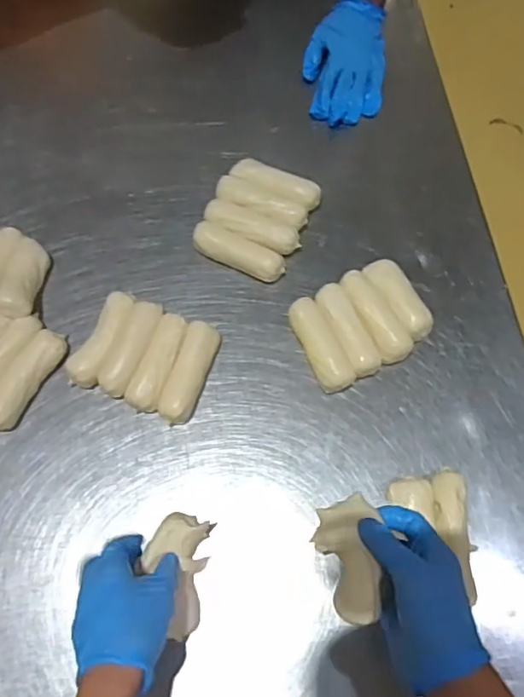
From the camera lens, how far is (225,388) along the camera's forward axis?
1.943 feet

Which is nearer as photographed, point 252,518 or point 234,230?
point 252,518

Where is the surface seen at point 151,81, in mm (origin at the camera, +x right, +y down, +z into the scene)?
(-166, -402, 832)

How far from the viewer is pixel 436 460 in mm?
554

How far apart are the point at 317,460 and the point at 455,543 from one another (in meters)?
0.148

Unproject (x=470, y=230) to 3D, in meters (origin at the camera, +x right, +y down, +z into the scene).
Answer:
(0.246, -0.139, 0.654)

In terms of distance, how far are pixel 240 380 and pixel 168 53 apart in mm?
526

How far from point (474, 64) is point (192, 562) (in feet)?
7.072

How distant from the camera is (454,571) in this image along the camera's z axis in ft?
1.352

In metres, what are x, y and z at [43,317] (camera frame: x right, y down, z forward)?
(-0.244, -0.035, 0.617)

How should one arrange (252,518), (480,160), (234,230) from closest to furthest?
(252,518) < (234,230) < (480,160)

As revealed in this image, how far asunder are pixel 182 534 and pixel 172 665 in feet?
0.372

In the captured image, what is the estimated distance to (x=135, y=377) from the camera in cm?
56.9

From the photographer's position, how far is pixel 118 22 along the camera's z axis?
2.628 feet

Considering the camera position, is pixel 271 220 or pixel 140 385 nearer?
pixel 140 385

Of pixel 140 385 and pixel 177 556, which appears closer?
pixel 177 556

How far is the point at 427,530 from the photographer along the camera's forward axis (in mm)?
445

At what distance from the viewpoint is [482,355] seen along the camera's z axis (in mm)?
591

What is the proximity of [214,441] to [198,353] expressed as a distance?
3.68 inches

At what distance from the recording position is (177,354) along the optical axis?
57.8 cm

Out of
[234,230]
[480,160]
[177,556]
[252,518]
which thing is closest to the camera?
[177,556]

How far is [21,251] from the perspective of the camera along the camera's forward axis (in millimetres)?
617

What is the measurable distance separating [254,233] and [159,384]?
8.06 inches
